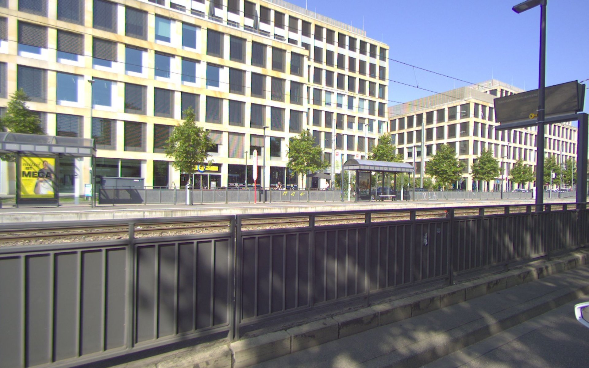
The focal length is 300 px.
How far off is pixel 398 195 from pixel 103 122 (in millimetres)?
28659

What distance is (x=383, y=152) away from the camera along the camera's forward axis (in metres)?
39.3

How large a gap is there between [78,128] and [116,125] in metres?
3.18

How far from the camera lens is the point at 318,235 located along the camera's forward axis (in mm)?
6494

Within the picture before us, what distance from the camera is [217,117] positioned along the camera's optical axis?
3571cm

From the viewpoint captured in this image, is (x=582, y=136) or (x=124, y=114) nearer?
(x=582, y=136)

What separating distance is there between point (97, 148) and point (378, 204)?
88.9 feet

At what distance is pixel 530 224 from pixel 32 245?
10119 millimetres

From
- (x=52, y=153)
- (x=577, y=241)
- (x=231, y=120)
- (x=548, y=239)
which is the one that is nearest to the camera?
(x=548, y=239)

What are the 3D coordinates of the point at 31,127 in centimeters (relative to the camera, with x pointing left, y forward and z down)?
(1930, 2196, -413)

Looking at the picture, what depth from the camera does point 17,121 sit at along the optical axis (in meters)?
21.0

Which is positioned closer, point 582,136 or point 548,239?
point 548,239

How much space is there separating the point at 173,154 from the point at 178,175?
6.75 meters

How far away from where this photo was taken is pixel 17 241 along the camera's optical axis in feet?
25.1

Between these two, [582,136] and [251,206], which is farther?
[251,206]

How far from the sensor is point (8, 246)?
6.64 m

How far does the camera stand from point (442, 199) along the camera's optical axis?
944 inches

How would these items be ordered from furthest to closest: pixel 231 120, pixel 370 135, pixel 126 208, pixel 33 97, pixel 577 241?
pixel 370 135 → pixel 231 120 → pixel 33 97 → pixel 126 208 → pixel 577 241

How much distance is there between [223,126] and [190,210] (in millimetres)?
24762

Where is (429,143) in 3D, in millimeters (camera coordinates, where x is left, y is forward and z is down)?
(-30736, 69920, -9442)

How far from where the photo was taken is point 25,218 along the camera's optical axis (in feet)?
32.2

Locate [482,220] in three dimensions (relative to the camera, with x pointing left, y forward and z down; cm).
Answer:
(-610, 991, 109)

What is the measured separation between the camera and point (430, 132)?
70.4 metres
